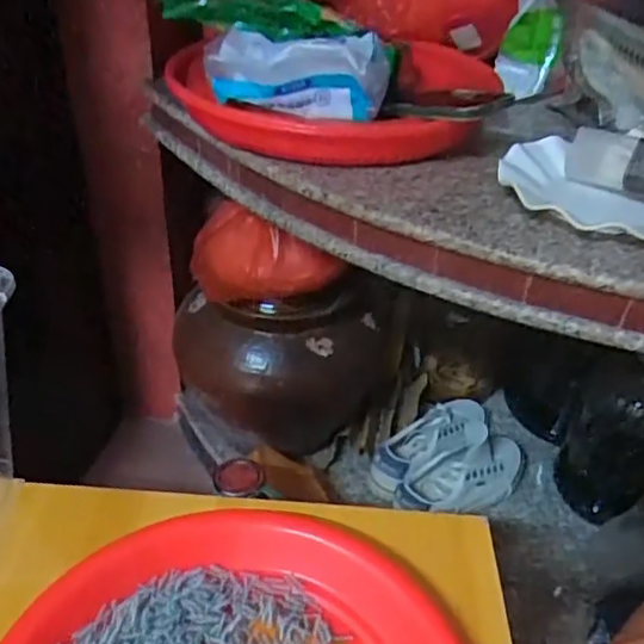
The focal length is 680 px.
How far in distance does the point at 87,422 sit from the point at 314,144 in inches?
27.76

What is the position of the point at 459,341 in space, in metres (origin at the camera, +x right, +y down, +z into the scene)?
(0.218, 0.031, 1.081)

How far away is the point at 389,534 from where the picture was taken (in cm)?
42.0

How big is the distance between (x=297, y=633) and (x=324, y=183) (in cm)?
38.8

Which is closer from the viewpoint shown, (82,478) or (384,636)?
(384,636)

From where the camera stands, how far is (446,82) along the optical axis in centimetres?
78.0

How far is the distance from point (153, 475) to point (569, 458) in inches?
25.69

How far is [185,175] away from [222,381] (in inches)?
10.56

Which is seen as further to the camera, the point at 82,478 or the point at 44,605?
the point at 82,478

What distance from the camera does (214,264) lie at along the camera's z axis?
81.7 centimetres

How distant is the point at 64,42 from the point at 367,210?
41.7cm

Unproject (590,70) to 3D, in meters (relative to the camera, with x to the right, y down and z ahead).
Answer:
(0.307, -0.287, 0.780)

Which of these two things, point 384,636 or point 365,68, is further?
point 365,68

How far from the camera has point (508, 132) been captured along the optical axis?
766 millimetres

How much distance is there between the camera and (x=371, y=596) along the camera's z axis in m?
0.37

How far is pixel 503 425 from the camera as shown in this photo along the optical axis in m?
1.11

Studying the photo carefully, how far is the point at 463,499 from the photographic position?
0.92 m

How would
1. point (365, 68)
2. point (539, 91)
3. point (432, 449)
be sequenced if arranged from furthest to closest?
point (432, 449), point (539, 91), point (365, 68)

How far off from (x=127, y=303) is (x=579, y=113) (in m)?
0.67

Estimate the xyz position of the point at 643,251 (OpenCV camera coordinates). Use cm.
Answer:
(25.6, -5.7, 54.4)

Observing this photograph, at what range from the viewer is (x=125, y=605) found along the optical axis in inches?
14.27

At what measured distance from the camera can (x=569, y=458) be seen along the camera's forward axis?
3.340ft

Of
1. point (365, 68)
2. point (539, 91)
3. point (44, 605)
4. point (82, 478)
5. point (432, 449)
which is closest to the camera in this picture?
point (44, 605)
